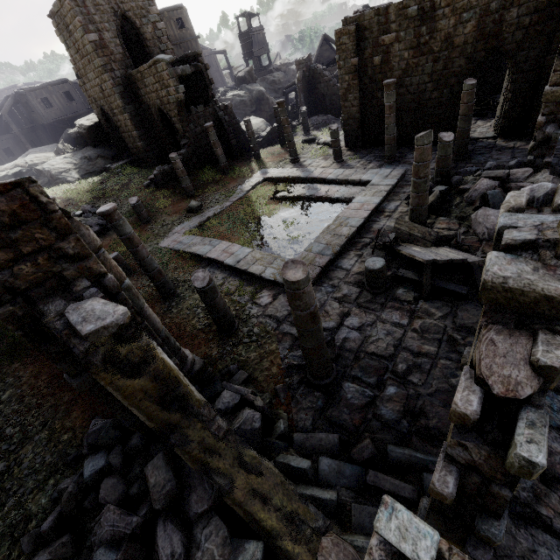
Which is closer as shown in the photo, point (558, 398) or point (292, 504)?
point (292, 504)

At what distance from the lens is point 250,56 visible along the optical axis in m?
51.6

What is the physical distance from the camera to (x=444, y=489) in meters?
2.88

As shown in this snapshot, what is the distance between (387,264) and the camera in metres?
9.38

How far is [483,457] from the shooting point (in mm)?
2795

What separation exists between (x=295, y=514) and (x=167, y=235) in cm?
1403

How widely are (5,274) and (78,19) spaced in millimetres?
23704

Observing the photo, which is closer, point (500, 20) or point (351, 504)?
point (351, 504)

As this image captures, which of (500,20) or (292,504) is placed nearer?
(292,504)

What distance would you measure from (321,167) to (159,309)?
13519 millimetres

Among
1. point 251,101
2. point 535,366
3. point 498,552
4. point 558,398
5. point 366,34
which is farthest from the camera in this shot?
point 251,101

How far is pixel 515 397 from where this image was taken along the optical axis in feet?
8.38

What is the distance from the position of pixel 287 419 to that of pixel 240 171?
17.3 m

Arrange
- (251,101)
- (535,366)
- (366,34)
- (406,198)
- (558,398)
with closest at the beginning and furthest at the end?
1. (535,366)
2. (558,398)
3. (406,198)
4. (366,34)
5. (251,101)

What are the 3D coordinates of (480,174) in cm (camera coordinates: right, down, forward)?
(809, -425, 1127)

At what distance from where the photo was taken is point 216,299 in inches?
313

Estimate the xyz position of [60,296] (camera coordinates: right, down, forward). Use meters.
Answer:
(-2.95, 0.22, 3.77)

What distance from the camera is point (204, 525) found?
4.33 meters

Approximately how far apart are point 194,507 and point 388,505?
11.6ft

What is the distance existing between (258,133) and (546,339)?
29746 mm

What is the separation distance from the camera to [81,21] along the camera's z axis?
17781 mm

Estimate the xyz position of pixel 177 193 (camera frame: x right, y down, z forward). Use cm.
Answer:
(-675, -566, 1838)

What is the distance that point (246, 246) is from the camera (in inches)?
500
